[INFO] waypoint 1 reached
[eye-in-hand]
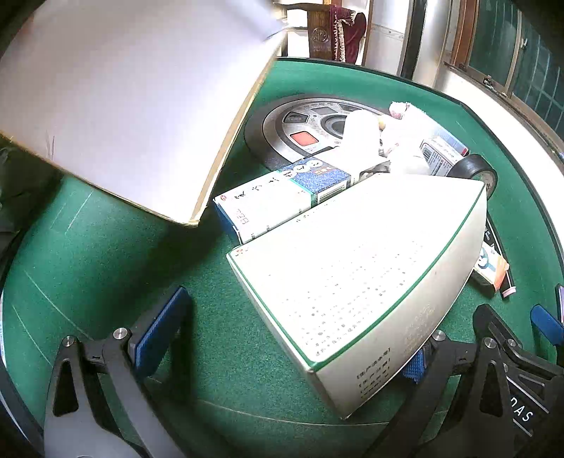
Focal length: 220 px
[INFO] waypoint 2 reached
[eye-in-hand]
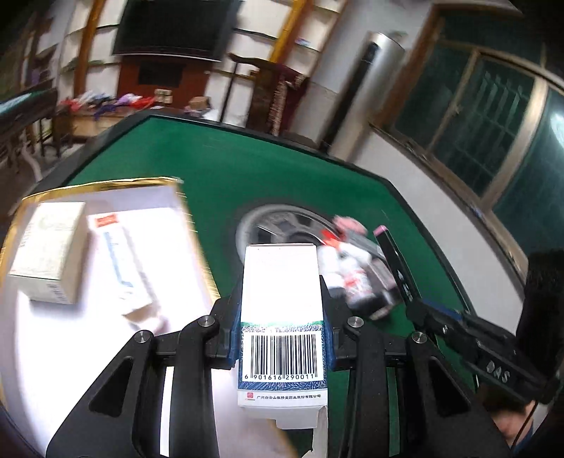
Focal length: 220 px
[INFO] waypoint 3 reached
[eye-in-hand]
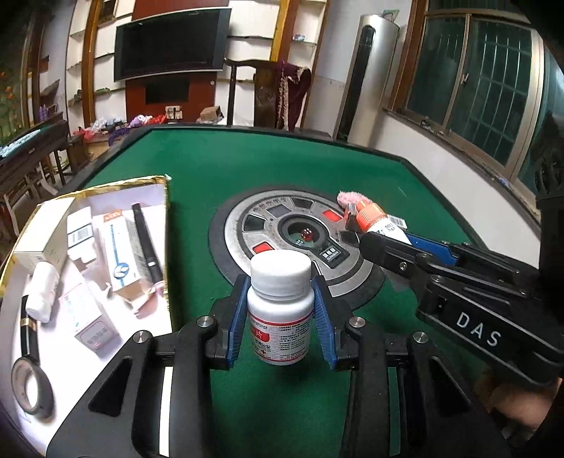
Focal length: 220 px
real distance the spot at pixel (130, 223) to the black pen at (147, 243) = 4.3 centimeters
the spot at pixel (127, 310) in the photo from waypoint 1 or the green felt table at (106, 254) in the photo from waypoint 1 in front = The spot at pixel (127, 310) in the photo from waypoint 1
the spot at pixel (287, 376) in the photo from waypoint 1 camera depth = 8.9 centimeters
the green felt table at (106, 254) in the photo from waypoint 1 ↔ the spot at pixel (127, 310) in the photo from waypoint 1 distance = 5.4 centimeters
